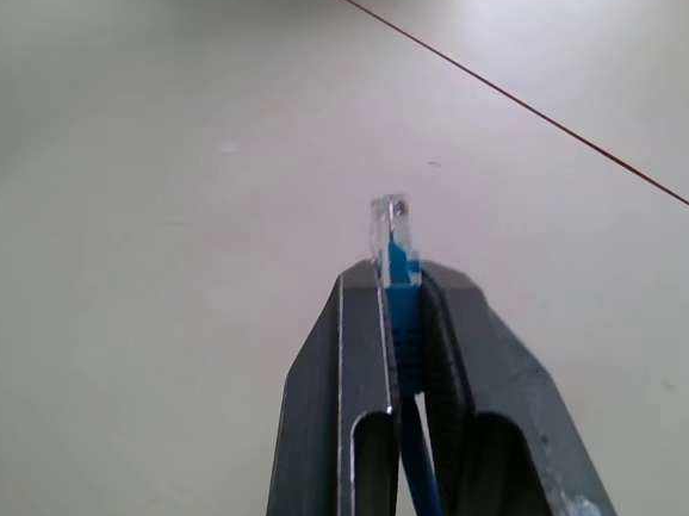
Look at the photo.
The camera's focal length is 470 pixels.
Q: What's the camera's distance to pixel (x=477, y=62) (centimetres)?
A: The depth is 23.8 cm.
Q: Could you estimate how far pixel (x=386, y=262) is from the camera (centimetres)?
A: It's roughly 9.1 cm from the lens.
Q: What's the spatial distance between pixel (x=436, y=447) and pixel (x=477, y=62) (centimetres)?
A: They're about 21.7 cm apart.
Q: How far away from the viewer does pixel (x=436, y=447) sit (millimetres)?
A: That's 71 mm.
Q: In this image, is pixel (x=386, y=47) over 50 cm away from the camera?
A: no
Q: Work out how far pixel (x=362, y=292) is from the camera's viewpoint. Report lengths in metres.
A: Close to 0.079 m.
